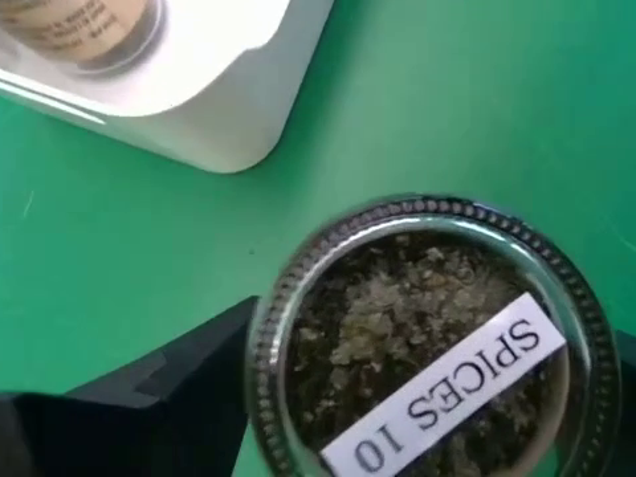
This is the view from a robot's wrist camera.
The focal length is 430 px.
<question>Please tell me how far I should go up or down in the gripper's frame to center on the tan label. Tell me briefly.</question>
<answer>0.075 metres up.</answer>
<question>How far does the spice jar at (x=435, y=362) sit from the gripper fingertips? Tell me briefly.</question>
<answer>Around 0.044 metres, I'd say.</answer>
<question>Advance the TCP 0.19 metres along its approach direction: would it remain short of the tan label?</question>
<answer>no</answer>
<question>I'm aiming for the tan label: left or right from here? Tell me briefly.</question>
<answer>It's left for the tan label.</answer>
